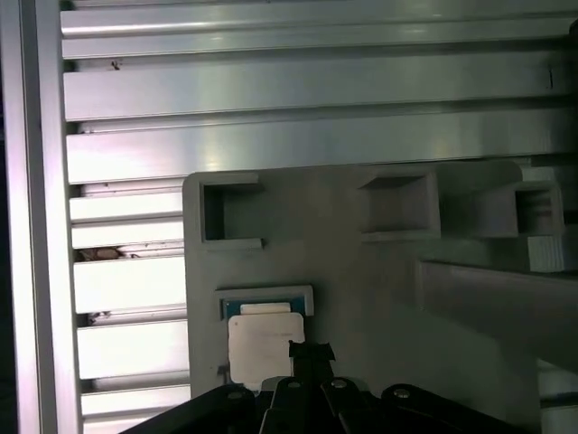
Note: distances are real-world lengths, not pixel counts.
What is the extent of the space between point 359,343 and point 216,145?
15.2cm

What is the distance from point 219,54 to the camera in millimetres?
229

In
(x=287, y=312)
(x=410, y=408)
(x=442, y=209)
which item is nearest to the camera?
(x=410, y=408)

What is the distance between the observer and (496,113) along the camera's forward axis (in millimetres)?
237

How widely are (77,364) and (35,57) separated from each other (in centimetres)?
19.4

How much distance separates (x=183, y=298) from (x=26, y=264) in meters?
0.098

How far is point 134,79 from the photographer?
8.83 inches

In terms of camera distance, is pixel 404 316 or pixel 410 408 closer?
pixel 410 408

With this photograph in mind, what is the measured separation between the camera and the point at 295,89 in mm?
230

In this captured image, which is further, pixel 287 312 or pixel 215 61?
pixel 215 61

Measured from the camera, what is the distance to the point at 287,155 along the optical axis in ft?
0.744

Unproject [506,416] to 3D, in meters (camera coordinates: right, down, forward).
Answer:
(0.138, 0.124, 0.224)

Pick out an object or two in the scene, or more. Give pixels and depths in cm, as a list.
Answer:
- tray (379, 281): 22.2 cm
- cpu (260, 348): 20.1 cm

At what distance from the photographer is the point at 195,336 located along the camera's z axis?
21.4 cm

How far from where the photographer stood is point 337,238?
0.726 ft

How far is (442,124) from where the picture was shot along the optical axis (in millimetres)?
234

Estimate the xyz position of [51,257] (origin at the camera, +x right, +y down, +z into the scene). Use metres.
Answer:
(-0.146, 0.022, 0.217)

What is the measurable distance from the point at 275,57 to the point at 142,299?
17.5 cm
